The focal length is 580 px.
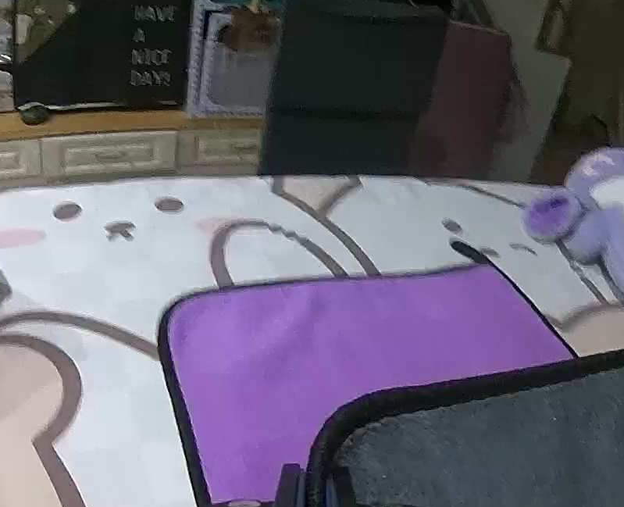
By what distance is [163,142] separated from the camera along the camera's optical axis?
1.964 m

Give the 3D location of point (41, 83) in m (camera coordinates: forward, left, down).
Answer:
(1.794, 0.913, -0.611)

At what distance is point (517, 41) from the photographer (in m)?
2.158

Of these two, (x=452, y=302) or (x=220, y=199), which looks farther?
(x=220, y=199)

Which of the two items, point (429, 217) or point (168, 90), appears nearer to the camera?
point (429, 217)

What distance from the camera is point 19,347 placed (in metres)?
0.323

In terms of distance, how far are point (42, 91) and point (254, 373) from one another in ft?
6.047

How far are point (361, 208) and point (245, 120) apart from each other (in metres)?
1.582

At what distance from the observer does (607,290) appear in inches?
19.71

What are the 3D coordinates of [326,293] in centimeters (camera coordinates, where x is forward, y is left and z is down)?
(40.7, -1.0, 2.8)

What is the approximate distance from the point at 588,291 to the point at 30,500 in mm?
470

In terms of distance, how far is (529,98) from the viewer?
7.693 ft

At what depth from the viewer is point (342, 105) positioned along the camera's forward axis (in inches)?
47.24

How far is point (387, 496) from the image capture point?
16.1 centimetres

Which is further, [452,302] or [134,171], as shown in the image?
[134,171]

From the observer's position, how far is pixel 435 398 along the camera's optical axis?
16.4cm

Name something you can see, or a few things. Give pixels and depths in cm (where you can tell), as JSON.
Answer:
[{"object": "grey underside", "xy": [544, 444]}, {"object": "purple towel", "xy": [358, 343], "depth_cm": 37.0}]

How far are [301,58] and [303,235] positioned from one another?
2.361ft
